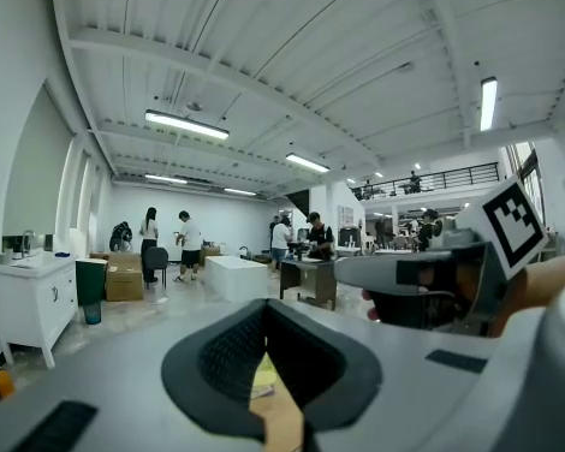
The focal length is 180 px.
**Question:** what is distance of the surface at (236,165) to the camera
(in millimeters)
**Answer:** Approximately 4463mm.

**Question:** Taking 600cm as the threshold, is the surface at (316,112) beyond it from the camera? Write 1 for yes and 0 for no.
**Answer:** 0

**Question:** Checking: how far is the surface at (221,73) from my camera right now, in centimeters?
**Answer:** 140.9cm.

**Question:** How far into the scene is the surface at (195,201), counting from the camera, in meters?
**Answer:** Maybe 5.353m.

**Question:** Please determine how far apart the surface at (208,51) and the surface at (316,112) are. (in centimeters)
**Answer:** I get 165.9cm.

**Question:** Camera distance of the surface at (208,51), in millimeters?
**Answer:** Its depth is about 1230mm.

